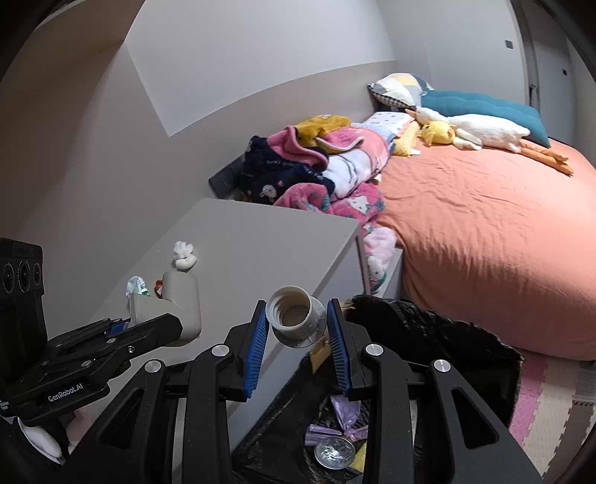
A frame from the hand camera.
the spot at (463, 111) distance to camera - 100.2 cm
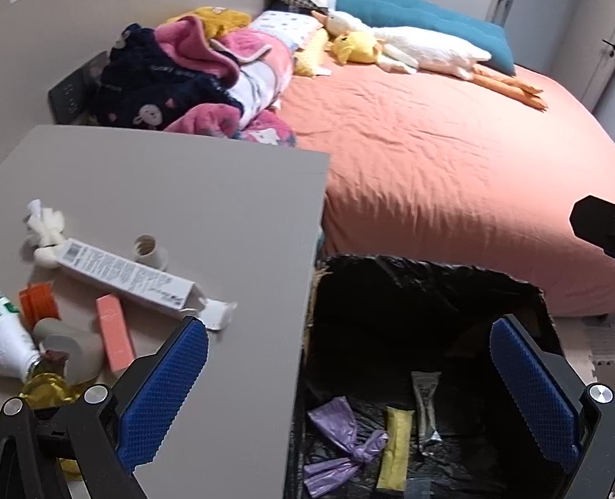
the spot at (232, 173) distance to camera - 37.3 cm
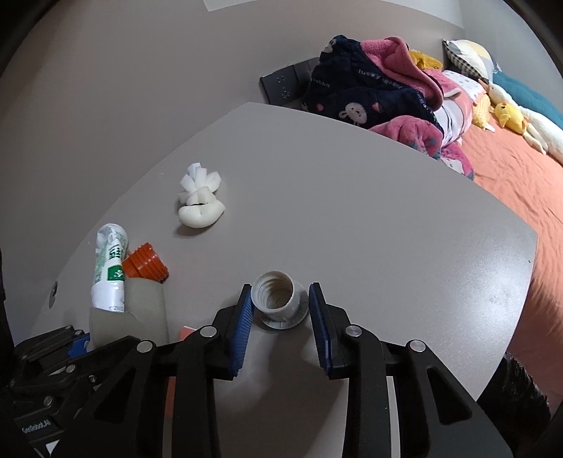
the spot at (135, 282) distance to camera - 13.1 cm
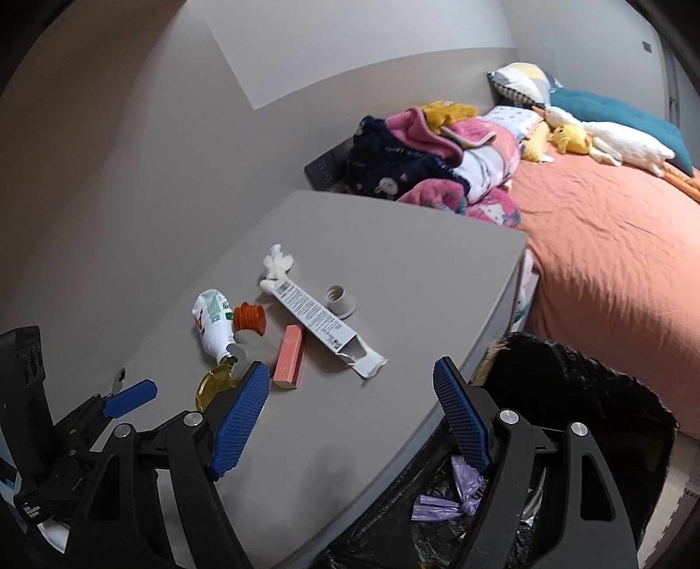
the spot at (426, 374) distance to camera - 21.7 cm
